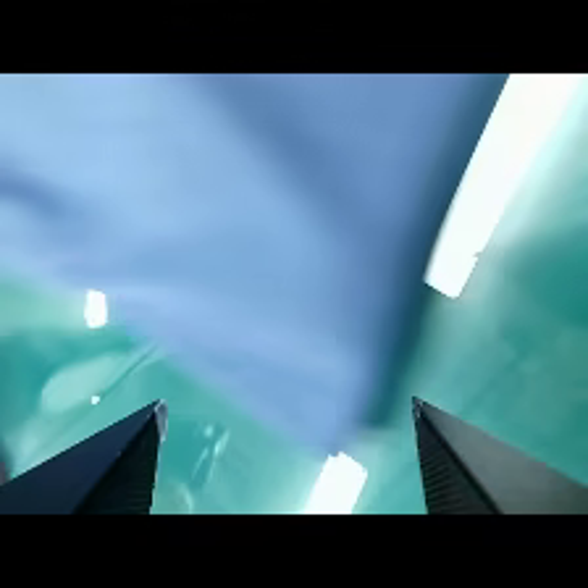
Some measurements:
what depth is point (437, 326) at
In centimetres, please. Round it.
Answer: 22 cm.
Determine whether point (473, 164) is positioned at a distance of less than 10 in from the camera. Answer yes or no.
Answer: Yes.
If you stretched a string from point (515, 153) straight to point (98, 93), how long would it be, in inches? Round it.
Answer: 8 in.
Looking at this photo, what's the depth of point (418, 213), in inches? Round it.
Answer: 8 in.
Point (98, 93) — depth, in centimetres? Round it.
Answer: 30 cm.
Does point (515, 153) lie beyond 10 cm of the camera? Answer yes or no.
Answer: Yes.
